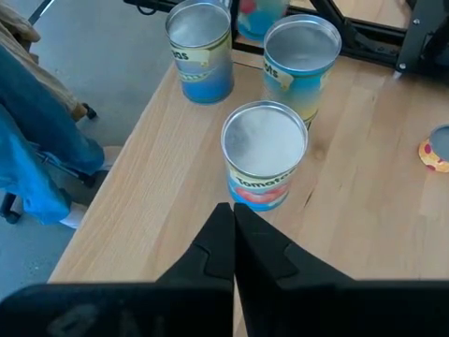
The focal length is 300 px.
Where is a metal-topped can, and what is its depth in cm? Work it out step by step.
Pixel: (263, 134)
Edge pixels: (220, 137), (294, 168)
Size in pixels = √((294 - 220)² + (168 - 137)²) = 80 px
Real size ≈ 6.2 cm
Depth = focal length · real size / size in pixels = 300 · 6.2 / 80 = 23.2 cm
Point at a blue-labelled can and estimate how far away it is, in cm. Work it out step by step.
Pixel: (198, 19)
Edge pixels: (173, 53), (230, 50)
Size in pixels = √((230 - 173)² + (53 - 50)²) = 57 px
Real size ≈ 5.9 cm
Depth = focal length · real size / size in pixels = 300 · 5.9 / 57 = 31.1 cm
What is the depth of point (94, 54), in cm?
171.9
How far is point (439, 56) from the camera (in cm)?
48.0
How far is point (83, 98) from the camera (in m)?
1.603
